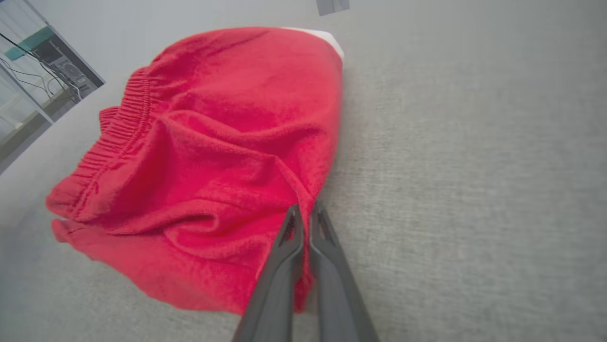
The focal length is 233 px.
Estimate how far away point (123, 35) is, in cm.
71.1
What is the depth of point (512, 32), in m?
0.159
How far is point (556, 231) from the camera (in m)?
0.079
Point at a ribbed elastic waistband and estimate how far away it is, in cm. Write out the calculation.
Pixel: (114, 135)
Edges: (62, 216), (150, 88)
Apparent size = √((150 - 62)² + (216 - 88)²) = 155 px
Physical size ≈ 10.1 cm
Depth = focal length · physical size / apparent size = 233 · 10.1 / 155 = 15.2 cm
